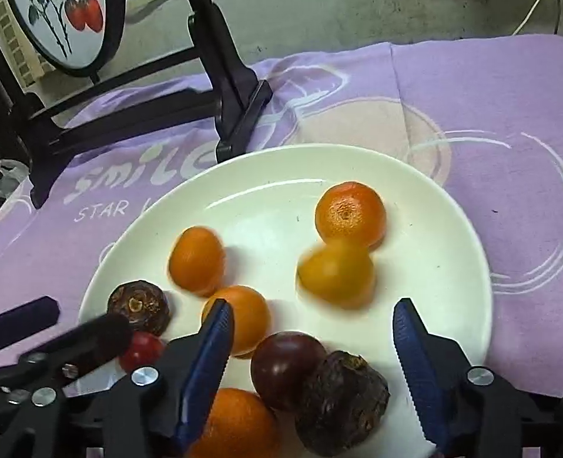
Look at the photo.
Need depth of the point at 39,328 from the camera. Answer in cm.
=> About 18 centimetres from the camera.
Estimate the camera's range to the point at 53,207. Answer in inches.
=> Maybe 17 inches.
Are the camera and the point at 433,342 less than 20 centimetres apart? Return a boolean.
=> True
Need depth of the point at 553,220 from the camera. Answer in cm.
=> The depth is 18 centimetres.
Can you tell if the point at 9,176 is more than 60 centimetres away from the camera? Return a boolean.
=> True
